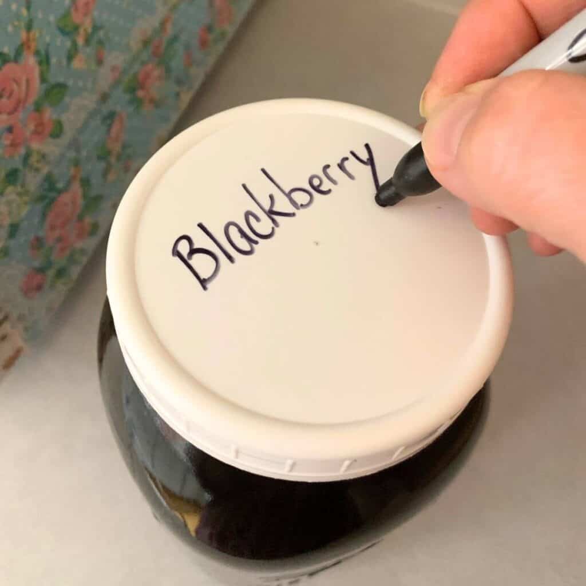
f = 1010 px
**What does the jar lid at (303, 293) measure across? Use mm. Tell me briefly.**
72 millimetres, roughly.

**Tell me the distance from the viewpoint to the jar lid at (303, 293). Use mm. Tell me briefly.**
181 millimetres or so.

